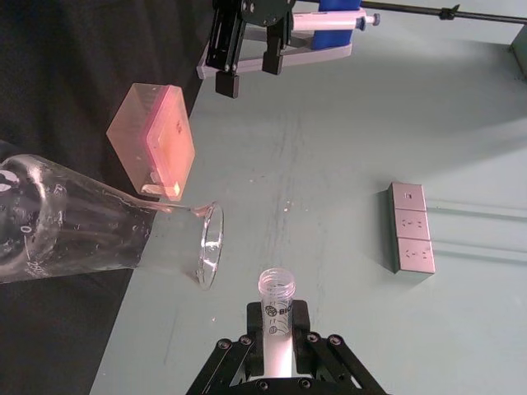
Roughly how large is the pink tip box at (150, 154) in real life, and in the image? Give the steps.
Physical size ≈ 13.1 cm
Edge pixels: (148, 195), (154, 84)
Apparent size = √((154 − 148)² + (195 − 84)²) = 111 px
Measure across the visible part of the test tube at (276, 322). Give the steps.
Physical size ≈ 1.3 cm
Edge pixels: (263, 322), (291, 322)
Apparent size = 291 − 263 = 28 px
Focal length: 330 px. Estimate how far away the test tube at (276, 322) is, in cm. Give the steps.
Distance = focal length × physical size ÷ apparent size = 330 × 1.3 ÷ 28 = 15.3 cm
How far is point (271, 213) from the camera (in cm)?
86.2
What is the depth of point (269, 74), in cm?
114.0
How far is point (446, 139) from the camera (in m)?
1.012
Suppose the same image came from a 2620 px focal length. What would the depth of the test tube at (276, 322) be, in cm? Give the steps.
Distance = focal length × physical size ÷ apparent size = 2620 × 1.3 ÷ 28 = 121.6 cm
